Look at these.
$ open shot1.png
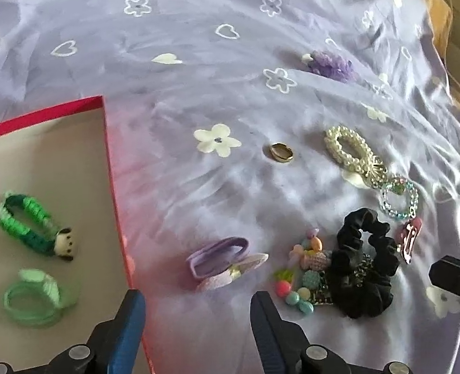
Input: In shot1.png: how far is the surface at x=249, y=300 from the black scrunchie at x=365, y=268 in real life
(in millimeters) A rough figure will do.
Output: Somewhere around 92 mm.
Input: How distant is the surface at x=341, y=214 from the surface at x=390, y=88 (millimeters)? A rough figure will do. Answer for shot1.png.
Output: Estimated: 412 mm.
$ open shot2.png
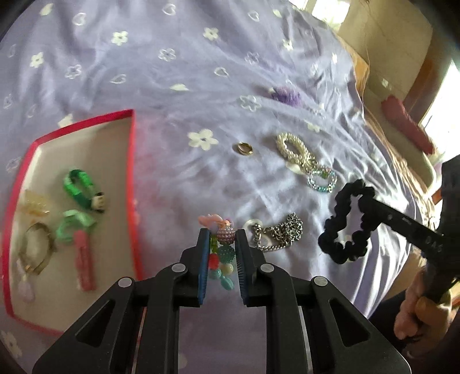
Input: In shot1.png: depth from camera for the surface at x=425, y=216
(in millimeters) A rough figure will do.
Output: It's roughly 261 mm from the lens.
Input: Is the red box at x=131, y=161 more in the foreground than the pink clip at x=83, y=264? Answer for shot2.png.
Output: no
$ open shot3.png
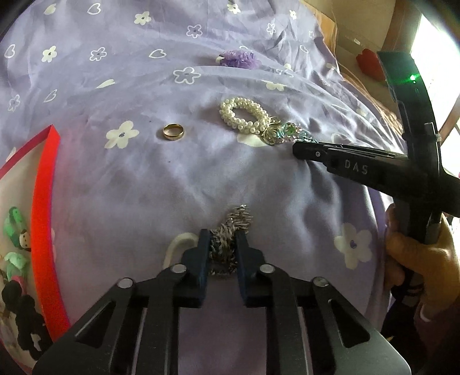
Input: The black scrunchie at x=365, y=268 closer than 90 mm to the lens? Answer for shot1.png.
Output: no
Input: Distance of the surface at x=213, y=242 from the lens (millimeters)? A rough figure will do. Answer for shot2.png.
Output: That's 123 mm.
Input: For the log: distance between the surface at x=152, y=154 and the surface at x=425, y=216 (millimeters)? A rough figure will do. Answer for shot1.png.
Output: About 286 mm.
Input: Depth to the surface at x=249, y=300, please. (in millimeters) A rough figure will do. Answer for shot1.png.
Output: The depth is 174 mm.
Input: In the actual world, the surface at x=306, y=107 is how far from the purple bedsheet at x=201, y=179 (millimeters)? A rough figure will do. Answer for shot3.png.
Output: 201 mm or so.
